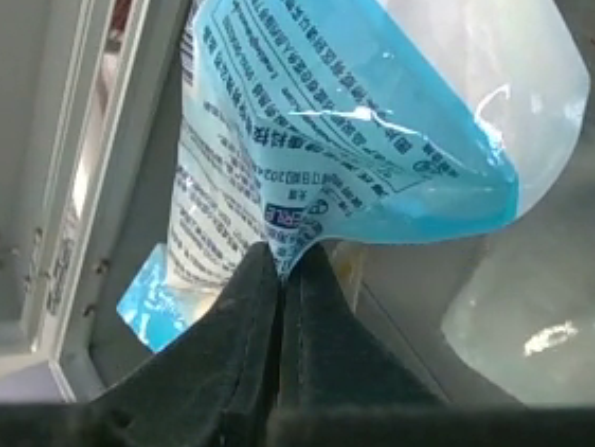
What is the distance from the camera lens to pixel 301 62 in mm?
112

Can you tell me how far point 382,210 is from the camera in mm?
116

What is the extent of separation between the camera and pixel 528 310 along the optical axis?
0.23 meters

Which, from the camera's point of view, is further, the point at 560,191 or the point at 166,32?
the point at 560,191

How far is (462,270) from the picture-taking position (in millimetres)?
273

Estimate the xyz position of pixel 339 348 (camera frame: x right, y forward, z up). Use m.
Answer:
(0.005, 0.095, -0.014)

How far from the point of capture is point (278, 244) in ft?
0.41

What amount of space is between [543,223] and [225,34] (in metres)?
0.12

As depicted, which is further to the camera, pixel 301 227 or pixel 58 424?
pixel 301 227

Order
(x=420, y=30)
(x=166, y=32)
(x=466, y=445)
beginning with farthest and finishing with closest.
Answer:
(x=166, y=32), (x=420, y=30), (x=466, y=445)

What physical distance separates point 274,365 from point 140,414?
1.9 centimetres

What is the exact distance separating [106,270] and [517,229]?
0.11 metres

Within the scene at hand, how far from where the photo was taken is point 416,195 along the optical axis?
0.11 m

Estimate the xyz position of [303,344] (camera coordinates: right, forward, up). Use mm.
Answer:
(1, 97, -14)

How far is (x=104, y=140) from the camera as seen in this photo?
0.641 feet

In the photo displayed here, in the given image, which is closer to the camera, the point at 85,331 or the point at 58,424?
the point at 58,424

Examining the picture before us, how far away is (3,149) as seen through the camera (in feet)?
0.79

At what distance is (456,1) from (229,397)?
0.180 feet

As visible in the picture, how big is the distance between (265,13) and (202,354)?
4.7 cm

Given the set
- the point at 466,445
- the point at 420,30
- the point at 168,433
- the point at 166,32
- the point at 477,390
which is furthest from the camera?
the point at 477,390

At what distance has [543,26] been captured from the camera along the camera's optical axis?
10.1 centimetres

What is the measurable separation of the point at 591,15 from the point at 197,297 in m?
0.13

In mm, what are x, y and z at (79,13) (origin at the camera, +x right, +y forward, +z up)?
(-48, 182, 46)
